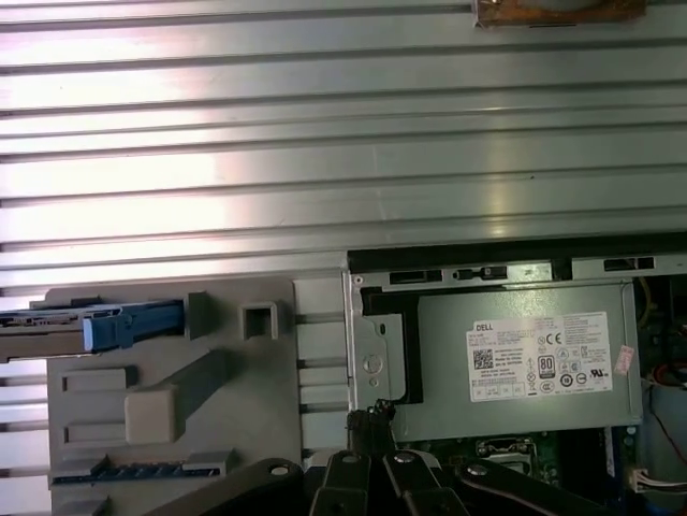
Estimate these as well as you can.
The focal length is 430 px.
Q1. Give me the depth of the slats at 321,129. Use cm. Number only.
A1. 38.3

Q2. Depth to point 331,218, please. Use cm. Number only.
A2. 38.2

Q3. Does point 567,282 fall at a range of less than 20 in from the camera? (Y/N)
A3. Y.

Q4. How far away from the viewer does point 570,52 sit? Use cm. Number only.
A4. 39.0

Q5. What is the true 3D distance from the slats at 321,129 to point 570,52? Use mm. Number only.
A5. 242

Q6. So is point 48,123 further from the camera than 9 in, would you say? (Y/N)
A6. Y.

